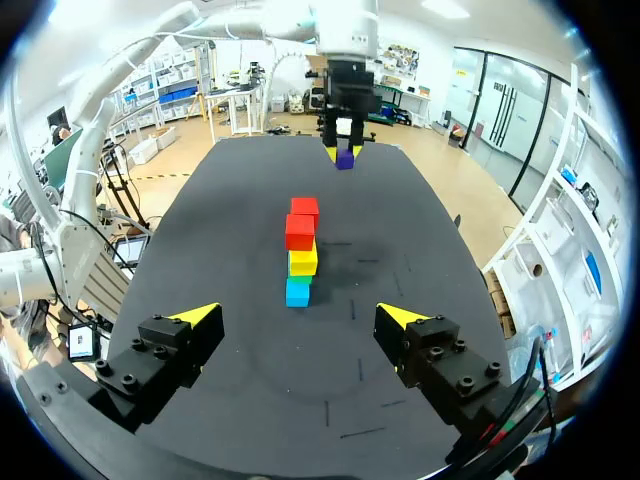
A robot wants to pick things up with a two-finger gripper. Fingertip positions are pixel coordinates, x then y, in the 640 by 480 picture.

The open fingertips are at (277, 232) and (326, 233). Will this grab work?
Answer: Yes

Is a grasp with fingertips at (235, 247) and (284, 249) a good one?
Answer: No

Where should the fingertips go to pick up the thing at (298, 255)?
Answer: [[278, 236], [325, 238]]

